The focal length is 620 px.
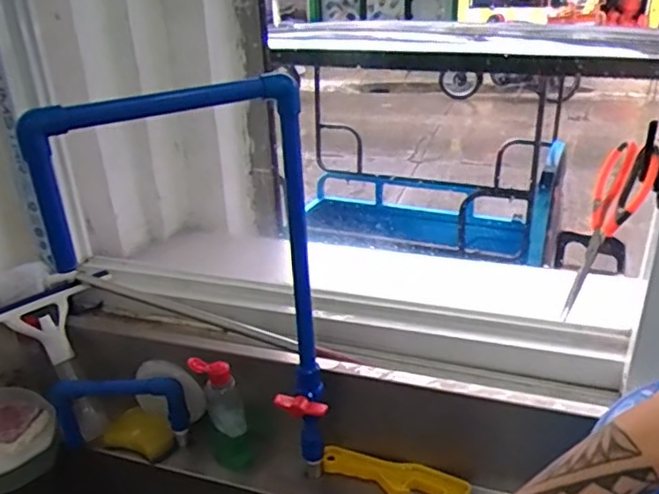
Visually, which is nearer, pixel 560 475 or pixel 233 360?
pixel 560 475

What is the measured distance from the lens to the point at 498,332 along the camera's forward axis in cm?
83.4

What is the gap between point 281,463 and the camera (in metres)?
0.82

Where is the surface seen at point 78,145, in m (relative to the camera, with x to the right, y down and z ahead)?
(-0.421, -0.171, 1.042)

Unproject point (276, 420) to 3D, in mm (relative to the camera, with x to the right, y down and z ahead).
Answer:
(-71, 232, 831)

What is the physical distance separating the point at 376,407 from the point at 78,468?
61.0 centimetres

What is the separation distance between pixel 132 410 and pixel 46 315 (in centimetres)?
18.4

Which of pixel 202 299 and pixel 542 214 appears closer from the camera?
pixel 202 299

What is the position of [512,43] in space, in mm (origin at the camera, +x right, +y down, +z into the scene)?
(692, -771, 2351)

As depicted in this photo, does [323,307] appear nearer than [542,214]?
Yes

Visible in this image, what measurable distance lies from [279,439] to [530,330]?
366 mm

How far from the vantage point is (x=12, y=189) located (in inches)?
35.94

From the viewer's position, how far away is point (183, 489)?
1.14 m

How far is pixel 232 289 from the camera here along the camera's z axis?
3.034 feet

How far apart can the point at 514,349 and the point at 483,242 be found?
6.101 feet

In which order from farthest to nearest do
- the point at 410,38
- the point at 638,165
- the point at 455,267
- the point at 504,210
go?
the point at 504,210 → the point at 410,38 → the point at 455,267 → the point at 638,165

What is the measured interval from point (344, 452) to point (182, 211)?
71.1 centimetres

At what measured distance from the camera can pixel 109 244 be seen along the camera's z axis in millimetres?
1012

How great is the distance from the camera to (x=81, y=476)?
1093 millimetres

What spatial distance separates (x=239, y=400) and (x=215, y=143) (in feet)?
1.94

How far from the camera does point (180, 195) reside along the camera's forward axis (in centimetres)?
131.7

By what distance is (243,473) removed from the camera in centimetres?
83.2

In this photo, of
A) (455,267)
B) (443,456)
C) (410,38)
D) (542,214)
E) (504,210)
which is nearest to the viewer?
(443,456)
